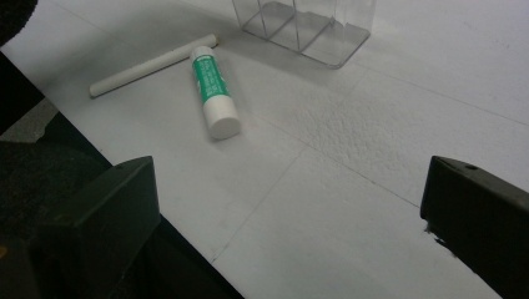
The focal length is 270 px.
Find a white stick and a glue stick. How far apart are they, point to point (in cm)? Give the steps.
White stick: pixel (120, 79), depth ~ 28.2 cm
Glue stick: pixel (218, 110), depth ~ 21.0 cm
Difference in the image plane ~ 12.3 cm
Depth difference = 28.2 - 21.0 = 7.2 cm
Total distance = sqrt(difference in the image plane**2 + depth difference**2) = sqrt(12.3**2 + 7.2**2) = 14.3 cm
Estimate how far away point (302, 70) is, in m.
0.25
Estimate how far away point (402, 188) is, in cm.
17.9
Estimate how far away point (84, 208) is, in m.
0.06
